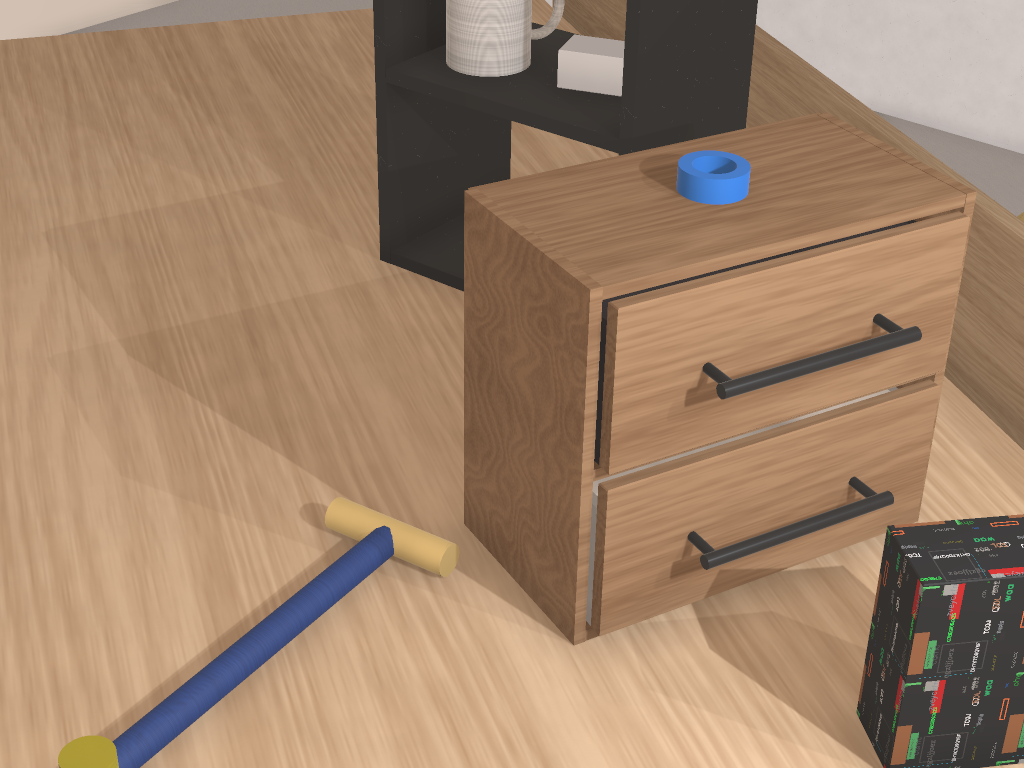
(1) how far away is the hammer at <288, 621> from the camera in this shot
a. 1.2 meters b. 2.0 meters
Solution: a
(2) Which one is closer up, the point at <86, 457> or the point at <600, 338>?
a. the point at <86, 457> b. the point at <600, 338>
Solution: b
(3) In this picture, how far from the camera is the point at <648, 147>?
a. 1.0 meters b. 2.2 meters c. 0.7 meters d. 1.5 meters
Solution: d
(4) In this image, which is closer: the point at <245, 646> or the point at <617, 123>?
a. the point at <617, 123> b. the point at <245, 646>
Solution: b
